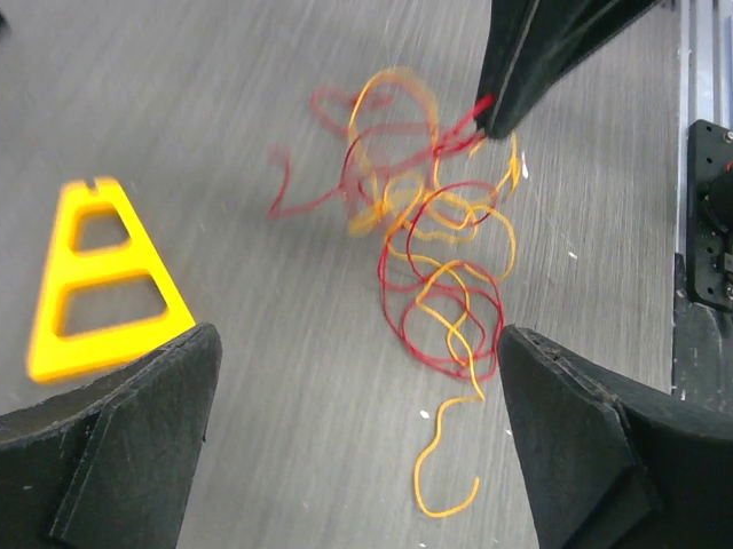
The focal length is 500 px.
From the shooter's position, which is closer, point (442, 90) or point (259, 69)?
point (259, 69)

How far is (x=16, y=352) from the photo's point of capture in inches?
12.00

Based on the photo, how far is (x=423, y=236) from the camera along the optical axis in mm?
388

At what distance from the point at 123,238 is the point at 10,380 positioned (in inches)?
4.27

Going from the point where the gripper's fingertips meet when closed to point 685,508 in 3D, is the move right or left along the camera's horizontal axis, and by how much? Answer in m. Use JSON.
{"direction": "right", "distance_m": 0.042}

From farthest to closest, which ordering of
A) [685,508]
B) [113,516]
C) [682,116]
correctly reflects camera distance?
[682,116] → [113,516] → [685,508]

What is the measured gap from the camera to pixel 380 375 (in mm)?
343

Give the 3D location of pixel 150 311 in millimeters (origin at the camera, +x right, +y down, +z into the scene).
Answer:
(-142, 25, 328)

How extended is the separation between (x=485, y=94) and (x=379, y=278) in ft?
0.654

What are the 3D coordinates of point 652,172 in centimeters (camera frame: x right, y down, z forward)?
(27.1, -9.7, 46.0)

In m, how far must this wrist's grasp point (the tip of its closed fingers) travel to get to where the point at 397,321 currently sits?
0.212

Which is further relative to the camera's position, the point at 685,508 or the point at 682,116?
the point at 682,116

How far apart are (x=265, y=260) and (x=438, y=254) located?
132 millimetres

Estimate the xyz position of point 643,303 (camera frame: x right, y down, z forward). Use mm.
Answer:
(231, 24, 406)

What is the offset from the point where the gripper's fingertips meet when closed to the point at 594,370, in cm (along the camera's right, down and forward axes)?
(4.8, 0.2, -4.6)

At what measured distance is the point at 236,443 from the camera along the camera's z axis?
31.0 cm

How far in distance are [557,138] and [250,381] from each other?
34.3cm

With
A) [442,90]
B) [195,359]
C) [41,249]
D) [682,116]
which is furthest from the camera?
[682,116]

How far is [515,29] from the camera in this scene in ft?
0.537

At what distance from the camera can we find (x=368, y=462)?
321 mm

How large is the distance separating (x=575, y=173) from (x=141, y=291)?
370mm

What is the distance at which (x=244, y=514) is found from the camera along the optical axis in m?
0.297

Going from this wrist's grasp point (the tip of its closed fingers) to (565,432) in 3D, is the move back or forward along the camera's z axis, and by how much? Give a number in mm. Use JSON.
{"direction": "back", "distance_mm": 49}

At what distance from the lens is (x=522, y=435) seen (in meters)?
0.128

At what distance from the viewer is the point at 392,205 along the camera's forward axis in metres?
0.393

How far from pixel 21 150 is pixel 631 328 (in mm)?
479

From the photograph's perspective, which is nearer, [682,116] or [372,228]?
[372,228]
